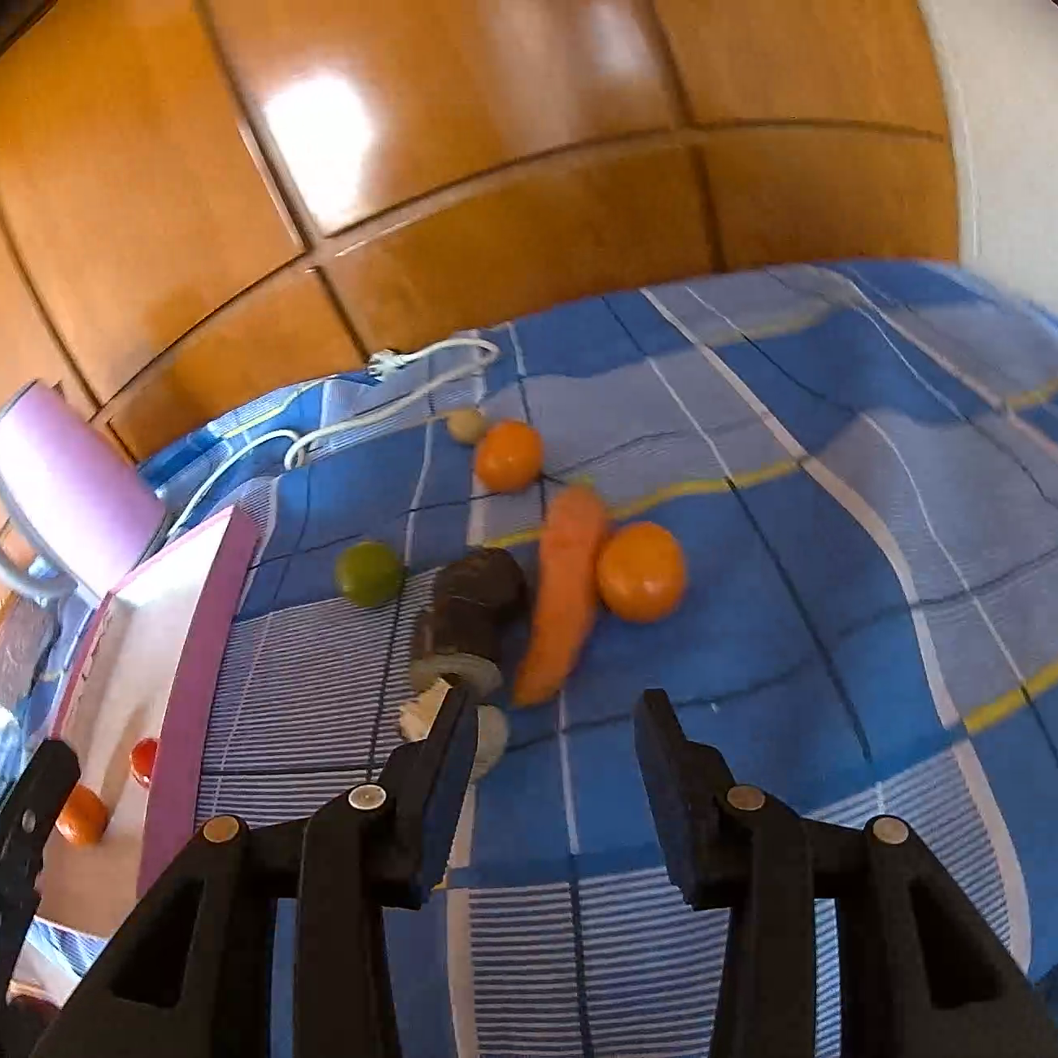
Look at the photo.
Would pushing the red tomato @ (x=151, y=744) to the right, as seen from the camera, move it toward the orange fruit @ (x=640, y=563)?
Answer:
yes
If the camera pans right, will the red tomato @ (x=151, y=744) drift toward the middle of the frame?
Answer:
no
